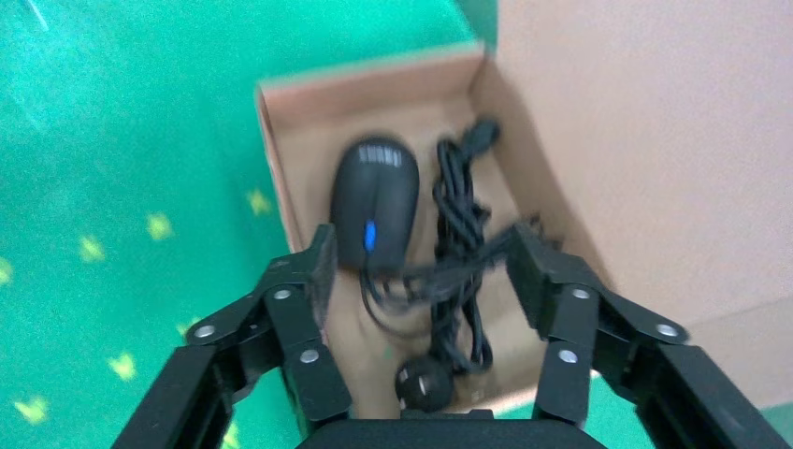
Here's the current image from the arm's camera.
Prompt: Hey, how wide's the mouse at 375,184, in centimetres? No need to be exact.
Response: 6 cm

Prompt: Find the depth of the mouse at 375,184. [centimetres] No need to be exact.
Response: 30 cm

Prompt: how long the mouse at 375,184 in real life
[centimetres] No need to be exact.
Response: 10 cm

